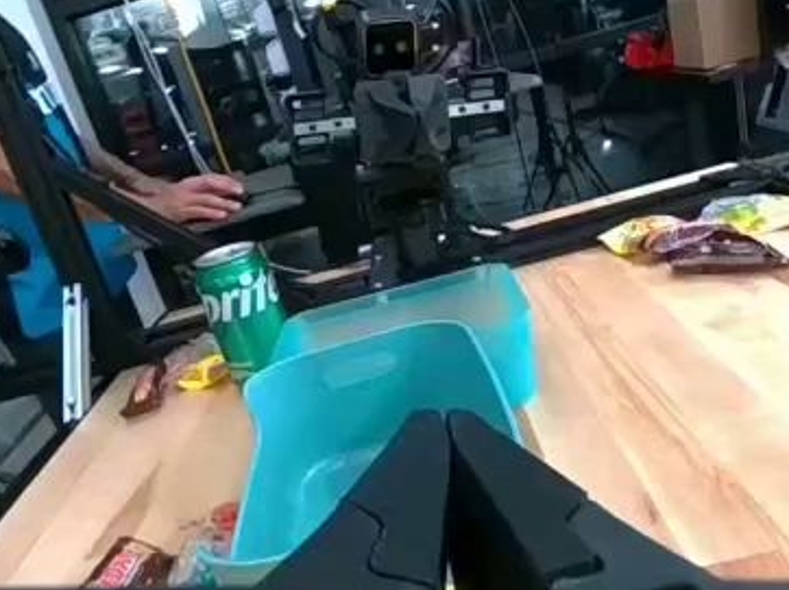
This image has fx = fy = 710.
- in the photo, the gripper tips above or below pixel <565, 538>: above
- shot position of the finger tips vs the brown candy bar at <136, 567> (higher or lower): higher
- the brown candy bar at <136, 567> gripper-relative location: 159 mm to the left; 230 mm down; 243 mm forward
